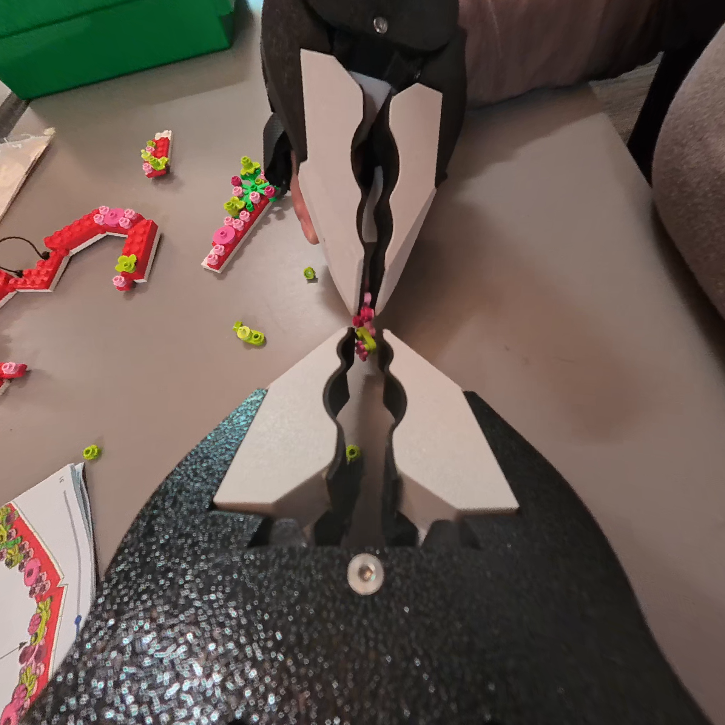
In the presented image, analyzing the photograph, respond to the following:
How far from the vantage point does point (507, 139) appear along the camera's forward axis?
221mm

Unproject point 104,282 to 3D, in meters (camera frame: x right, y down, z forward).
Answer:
(-0.189, -0.059, 0.223)

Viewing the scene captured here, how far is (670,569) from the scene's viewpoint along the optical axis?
11.5cm

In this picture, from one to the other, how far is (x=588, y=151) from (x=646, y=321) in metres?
0.13

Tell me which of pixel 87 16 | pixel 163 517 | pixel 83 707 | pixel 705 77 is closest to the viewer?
pixel 83 707

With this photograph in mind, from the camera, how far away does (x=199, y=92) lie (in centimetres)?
31.4

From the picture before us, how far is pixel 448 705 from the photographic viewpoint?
3.8 cm

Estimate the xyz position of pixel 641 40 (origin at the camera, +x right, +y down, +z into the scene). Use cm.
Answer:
(19.5, -22.4, 21.2)

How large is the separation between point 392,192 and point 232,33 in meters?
0.41

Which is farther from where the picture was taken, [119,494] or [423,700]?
[119,494]

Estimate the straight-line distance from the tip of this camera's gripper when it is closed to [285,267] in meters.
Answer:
0.09

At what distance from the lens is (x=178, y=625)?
0.144 ft

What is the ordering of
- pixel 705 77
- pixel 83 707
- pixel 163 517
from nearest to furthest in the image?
pixel 83 707
pixel 163 517
pixel 705 77

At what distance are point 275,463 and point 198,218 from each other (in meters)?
0.24

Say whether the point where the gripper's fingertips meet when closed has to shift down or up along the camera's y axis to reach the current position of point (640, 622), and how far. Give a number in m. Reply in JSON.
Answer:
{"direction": "down", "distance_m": 0.056}

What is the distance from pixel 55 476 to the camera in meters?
0.16

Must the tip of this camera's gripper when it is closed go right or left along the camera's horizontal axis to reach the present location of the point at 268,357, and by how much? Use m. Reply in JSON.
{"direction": "left", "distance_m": 0.055}

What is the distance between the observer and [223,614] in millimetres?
45

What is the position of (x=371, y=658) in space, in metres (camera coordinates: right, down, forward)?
(0.001, 0.040, 0.041)

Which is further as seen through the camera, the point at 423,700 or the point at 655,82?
the point at 655,82

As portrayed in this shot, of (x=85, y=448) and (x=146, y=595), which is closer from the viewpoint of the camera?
(x=146, y=595)

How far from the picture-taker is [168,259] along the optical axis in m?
0.22

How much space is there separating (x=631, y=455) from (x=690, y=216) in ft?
0.38

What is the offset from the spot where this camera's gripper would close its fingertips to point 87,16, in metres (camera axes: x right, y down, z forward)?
(-0.276, -0.332, 0.153)

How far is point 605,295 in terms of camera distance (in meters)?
0.16

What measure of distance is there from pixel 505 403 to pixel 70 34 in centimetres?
54.5

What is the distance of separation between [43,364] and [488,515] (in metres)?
0.28
